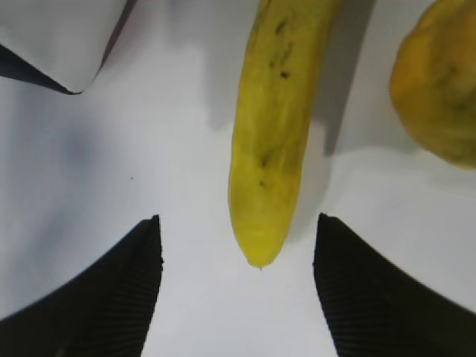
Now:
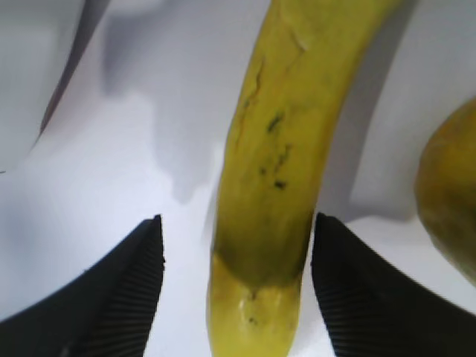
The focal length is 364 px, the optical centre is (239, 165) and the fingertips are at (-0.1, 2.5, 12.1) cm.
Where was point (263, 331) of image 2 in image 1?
[271, 193]
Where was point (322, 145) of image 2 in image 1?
[317, 46]
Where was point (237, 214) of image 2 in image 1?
[253, 100]
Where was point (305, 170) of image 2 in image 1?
[304, 63]
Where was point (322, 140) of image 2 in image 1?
[317, 42]
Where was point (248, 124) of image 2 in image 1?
[261, 30]
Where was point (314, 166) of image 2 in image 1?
[311, 62]
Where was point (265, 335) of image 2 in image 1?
[273, 196]
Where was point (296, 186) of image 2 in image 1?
[296, 76]
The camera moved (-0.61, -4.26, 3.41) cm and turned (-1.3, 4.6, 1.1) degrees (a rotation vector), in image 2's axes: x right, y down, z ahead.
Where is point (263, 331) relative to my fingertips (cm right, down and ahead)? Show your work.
Same point in image 1: (271, 193)
Lens distortion: small
With the camera's turn undone = (271, 193) rotated by (1.3, -4.6, -1.1) degrees = (242, 184)
Shift in y = 184 - 331 = -147 px
Pixels from centre = 184 - 165 = 19 px
Depth = (focal length * move down - pixels from centre * move ahead) / shift = (364 * (-4.26) - 19 * 3.41) / (-147) = (-1550.64 - 64.79) / (-147) = -1615.43 / (-147) = 11.0 cm
Right of the camera = (x - centre x) * depth / focal length = (263 - 239) * 11.0 / 364 = 0.7 cm
Down from the camera = (y - centre y) * depth / focal length = (331 - 165) * 11.0 / 364 = 5.0 cm
From the fingertips = (right, down, depth) - fingertips = (0.7, 5.0, 11.0) - (-0.1, 2.5, 12.1) = (0.8, 2.5, -1.1) cm
Between the fingers? maybe
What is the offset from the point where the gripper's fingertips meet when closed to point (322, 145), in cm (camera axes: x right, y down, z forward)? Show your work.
Same point in image 1: (317, 46)
Lens distortion: small
With the camera's turn undone = (317, 46) rotated by (1.3, -4.6, -1.1) degrees = (285, 37)
Shift in y = 37 - 145 = -108 px
Pixels from centre = 37 - 165 = -128 px
Depth = (focal length * move down - pixels from centre * move ahead) / shift = (364 * (-4.26) - (-128) * 3.41) / (-108) = (-1550.64 - (-436.48)) / (-108) = -1114.16 / (-108) = 10.3 cm
Right of the camera = (x - centre x) * depth / focal length = (322 - 239) * 10.3 / 364 = 2.3 cm
Down from the camera = (y - centre y) * depth / focal length = (145 - 165) * 10.3 / 364 = -0.6 cm
From the fingertips = (right, down, depth) - fingertips = (2.3, -0.6, 10.3) - (-0.1, 2.5, 12.1) = (2.4, -3.1, -1.8) cm
Between the fingers? no
